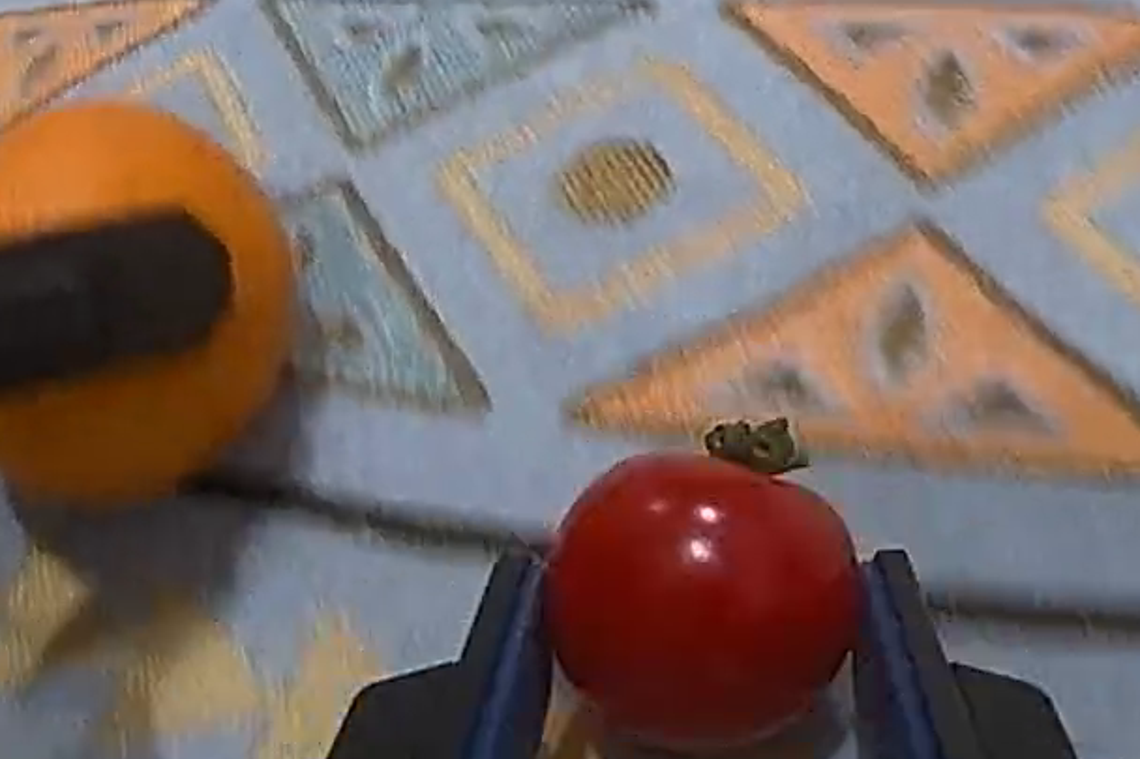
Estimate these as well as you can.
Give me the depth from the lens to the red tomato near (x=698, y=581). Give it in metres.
about 0.105 m
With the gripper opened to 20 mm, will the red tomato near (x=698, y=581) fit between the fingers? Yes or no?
no
